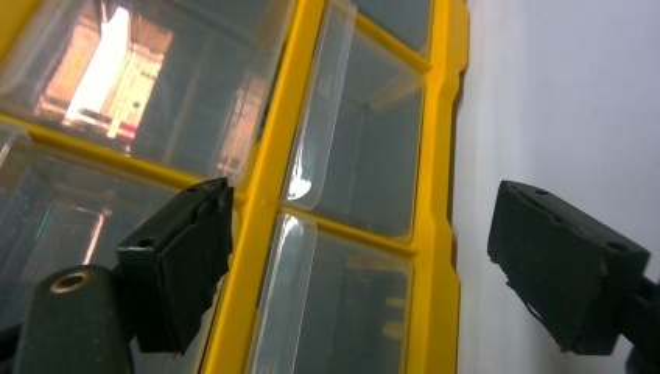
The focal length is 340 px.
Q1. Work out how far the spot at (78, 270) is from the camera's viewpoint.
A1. ~6.3 centimeters

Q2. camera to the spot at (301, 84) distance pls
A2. ~15.8 centimeters

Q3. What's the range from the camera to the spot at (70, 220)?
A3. ~10.6 centimeters

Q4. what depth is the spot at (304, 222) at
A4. ~13.9 centimeters

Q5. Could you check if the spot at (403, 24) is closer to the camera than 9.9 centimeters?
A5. no

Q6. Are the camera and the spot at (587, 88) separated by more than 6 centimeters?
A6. yes

